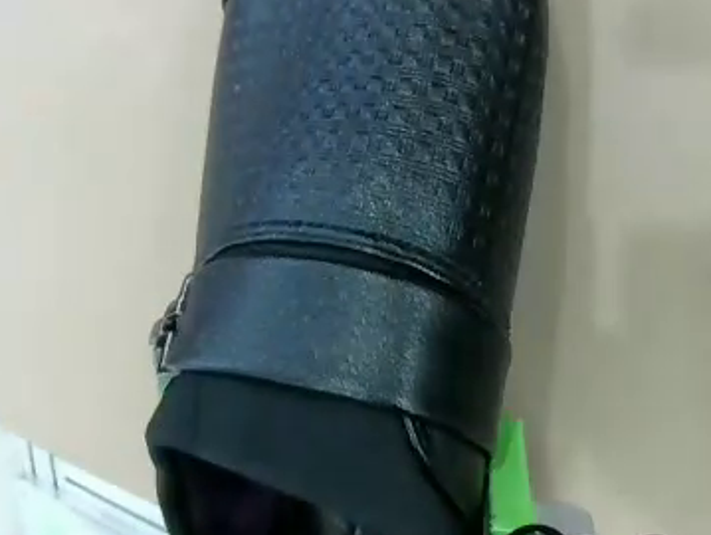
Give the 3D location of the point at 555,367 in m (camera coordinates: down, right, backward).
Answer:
(0.030, 0.059, -0.207)

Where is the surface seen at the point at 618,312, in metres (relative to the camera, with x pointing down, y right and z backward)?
(0.013, 0.074, -0.194)

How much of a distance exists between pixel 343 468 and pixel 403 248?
0.126 feet

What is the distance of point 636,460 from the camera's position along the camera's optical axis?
20.3 centimetres

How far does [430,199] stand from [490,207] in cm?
1.4

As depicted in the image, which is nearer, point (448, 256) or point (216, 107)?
point (448, 256)

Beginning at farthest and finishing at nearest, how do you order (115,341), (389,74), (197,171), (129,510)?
(129,510)
(115,341)
(197,171)
(389,74)

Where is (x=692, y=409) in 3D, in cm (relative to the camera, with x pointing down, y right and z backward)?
(4.2, 9.7, -19.1)

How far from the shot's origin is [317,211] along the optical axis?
0.127 m

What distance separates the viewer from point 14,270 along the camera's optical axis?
0.310m

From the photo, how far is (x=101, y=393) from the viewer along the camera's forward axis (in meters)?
0.302

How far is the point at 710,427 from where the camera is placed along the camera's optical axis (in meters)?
0.190

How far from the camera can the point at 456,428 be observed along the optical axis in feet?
0.370

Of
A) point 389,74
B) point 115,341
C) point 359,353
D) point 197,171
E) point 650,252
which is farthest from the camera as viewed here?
point 115,341

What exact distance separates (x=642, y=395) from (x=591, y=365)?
0.059ft

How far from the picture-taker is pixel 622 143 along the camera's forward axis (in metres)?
0.182

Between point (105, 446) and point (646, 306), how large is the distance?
0.242 meters

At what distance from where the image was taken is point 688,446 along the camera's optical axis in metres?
0.194

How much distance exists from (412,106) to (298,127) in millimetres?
23

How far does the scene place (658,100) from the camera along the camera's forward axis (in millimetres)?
175

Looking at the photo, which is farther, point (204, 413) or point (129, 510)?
point (129, 510)

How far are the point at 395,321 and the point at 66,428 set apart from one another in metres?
0.262

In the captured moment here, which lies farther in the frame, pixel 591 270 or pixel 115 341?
pixel 115 341
